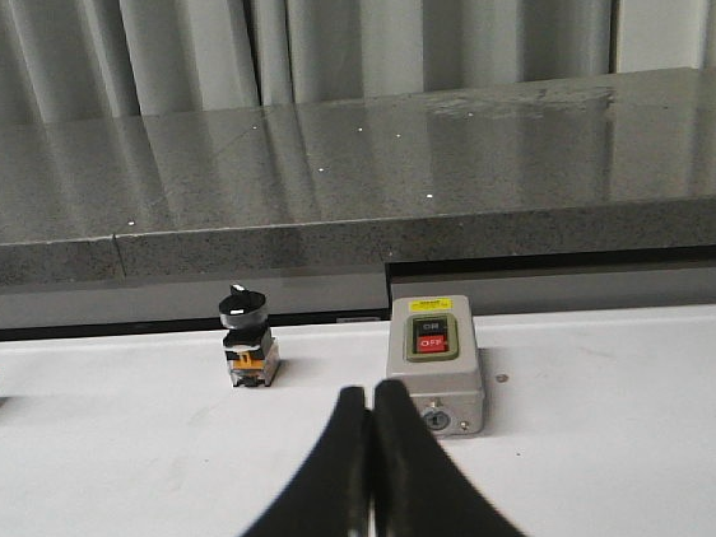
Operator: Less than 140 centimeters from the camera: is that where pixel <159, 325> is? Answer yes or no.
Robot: yes
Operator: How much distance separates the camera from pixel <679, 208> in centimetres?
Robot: That's 46.4 centimeters.
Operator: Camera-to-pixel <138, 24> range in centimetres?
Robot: Maybe 106.0 centimeters.
